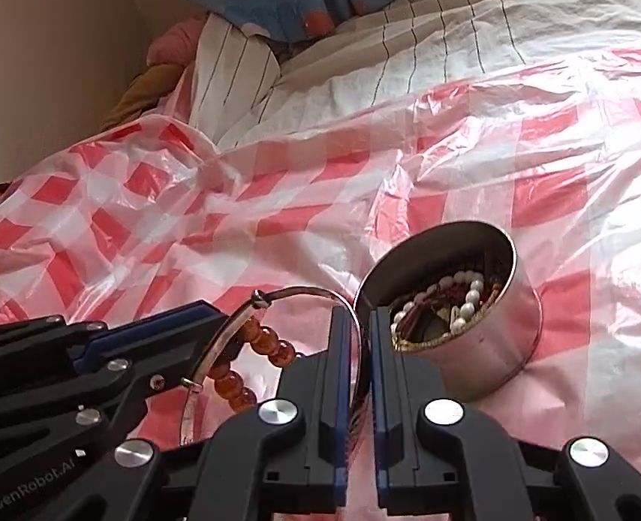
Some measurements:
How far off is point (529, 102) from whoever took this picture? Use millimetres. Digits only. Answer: 412
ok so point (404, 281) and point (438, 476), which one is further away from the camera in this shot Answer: point (404, 281)
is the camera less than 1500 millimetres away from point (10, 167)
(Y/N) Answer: Y
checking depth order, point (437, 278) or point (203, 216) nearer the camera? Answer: point (437, 278)
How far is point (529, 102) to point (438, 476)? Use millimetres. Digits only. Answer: 436
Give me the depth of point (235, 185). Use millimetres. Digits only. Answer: 595
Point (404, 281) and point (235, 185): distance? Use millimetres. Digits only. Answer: 363
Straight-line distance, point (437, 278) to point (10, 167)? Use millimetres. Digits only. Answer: 978
